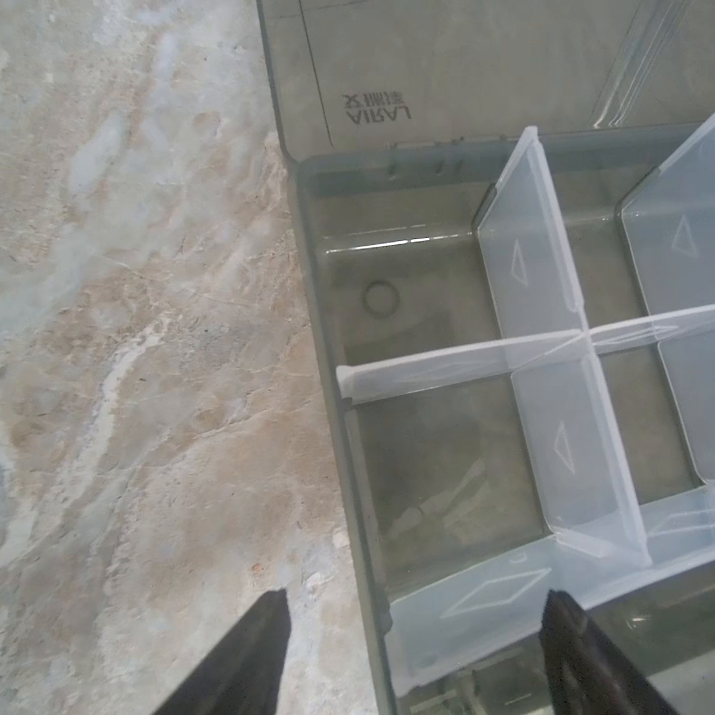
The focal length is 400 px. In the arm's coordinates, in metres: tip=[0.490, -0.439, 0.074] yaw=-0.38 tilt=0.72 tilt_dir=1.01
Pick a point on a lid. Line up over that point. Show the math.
Lid: pixel (596, 80)
Spot straight below the gripper: (384, 562)
Offset right in the picture ≈ 0.101 m
Offset up in the picture ≈ 0.207 m
Picture right, in the arm's axes = (cos(yaw), sin(yaw)) = (cos(-0.38), sin(-0.38)) = (0.929, -0.371)
Picture up, in the arm's axes = (-sin(yaw), cos(yaw)) = (0.371, 0.929)
Move = offset right * picture right + offset up * picture up = 0.101 * (0.929, -0.371) + 0.207 * (0.371, 0.929) = (0.171, 0.155) m
Goal = tip + move = (0.490, -0.439) + (0.171, 0.155) = (0.661, -0.284) m
Distance to move = sqrt(0.171^2 + 0.155^2) = 0.231 m
Lined up already (within 0.02 m)? 0.231 >= 0.02, so no
